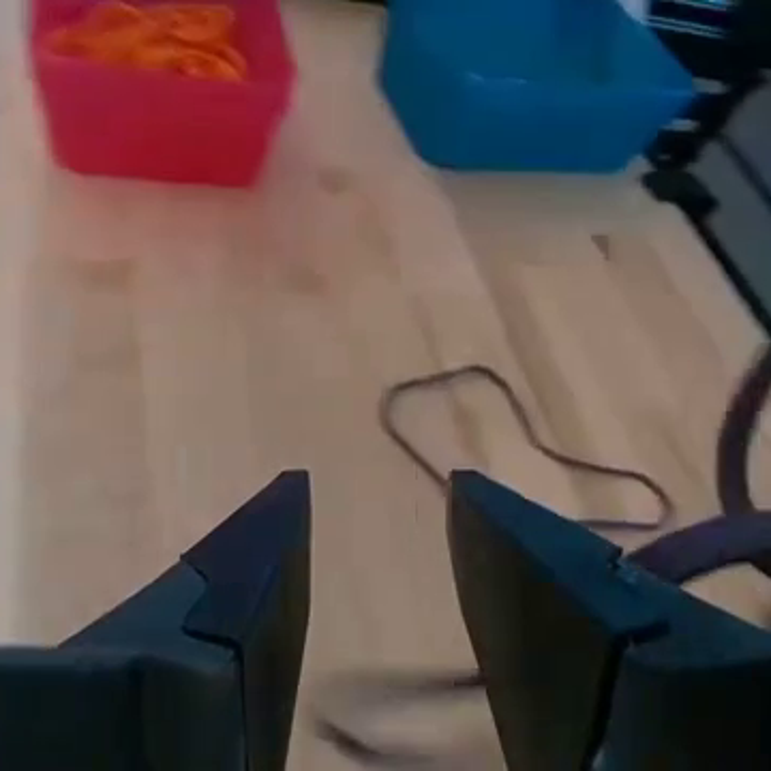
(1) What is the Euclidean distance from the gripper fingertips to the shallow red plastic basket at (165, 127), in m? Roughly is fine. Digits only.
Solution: 0.29
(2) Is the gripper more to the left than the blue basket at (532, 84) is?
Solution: Yes.
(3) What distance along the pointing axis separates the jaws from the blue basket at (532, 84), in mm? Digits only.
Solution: 336
